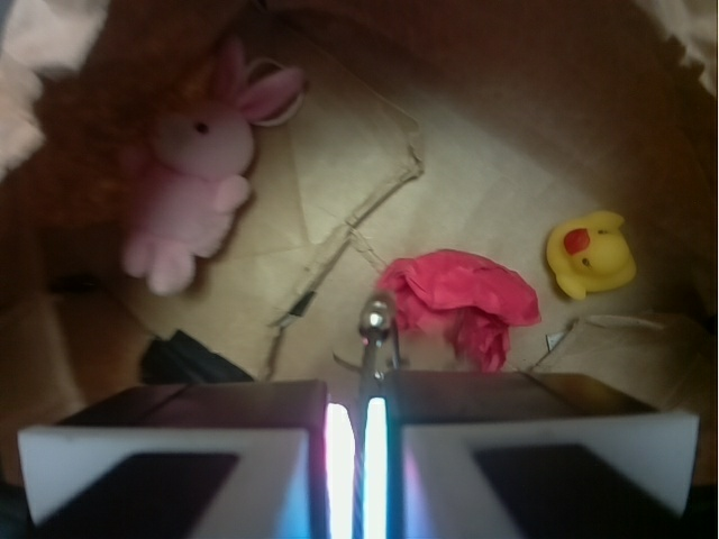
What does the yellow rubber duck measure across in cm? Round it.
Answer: 3 centimeters
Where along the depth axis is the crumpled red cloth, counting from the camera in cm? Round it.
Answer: 12 centimeters
